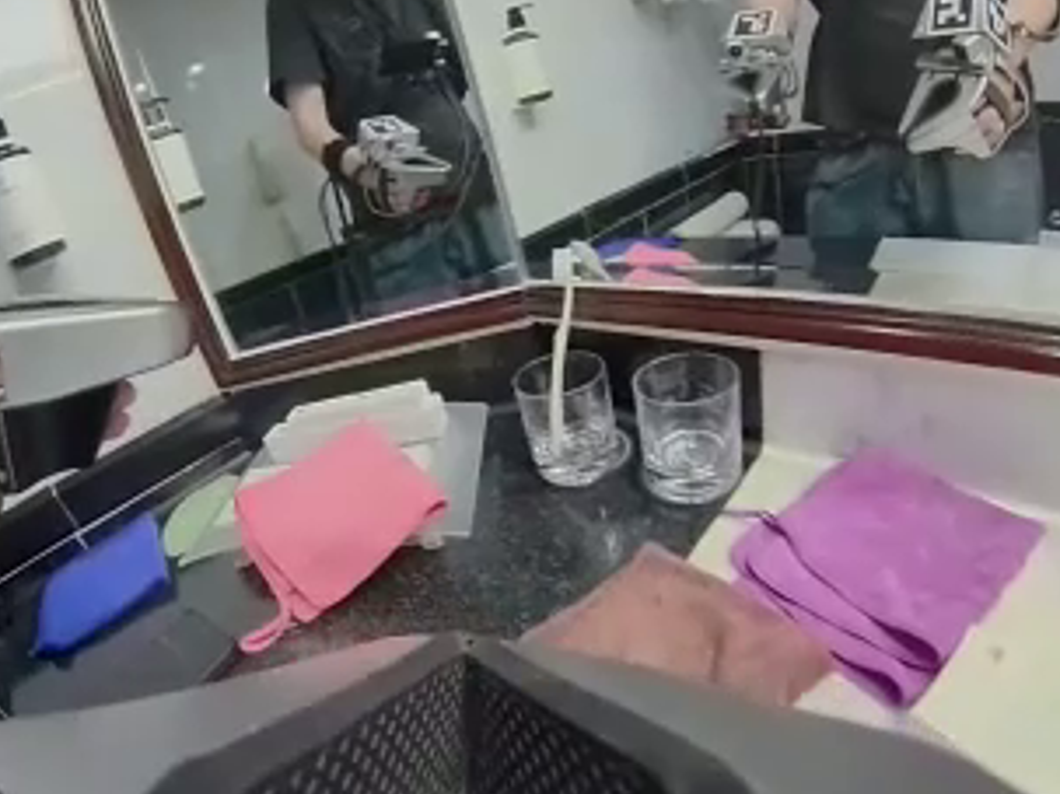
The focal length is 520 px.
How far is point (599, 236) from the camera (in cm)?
108.5
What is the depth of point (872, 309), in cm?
29.2
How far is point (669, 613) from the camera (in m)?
0.283
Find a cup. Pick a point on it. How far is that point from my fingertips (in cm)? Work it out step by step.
Where the fingertips would meet: pixel (438, 617), depth ≈ 10.7 cm
Cup: pixel (711, 445), depth ≈ 35.6 cm
Ahead = object depth - fingertip depth = 35.6 - 10.7 = 24.9 cm
Right of the fingertips ≈ 17.9 cm
Down from the fingertips ≈ 0.2 cm
Total distance = √(ahead² + right² + down²) = √(24.9² + 17.9² + 0.2²) = 30.7 cm
